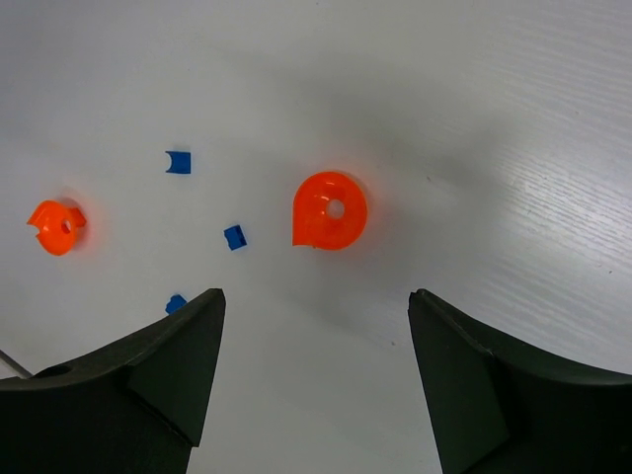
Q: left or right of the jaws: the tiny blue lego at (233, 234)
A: left
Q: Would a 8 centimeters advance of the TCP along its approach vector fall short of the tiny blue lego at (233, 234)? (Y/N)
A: Y
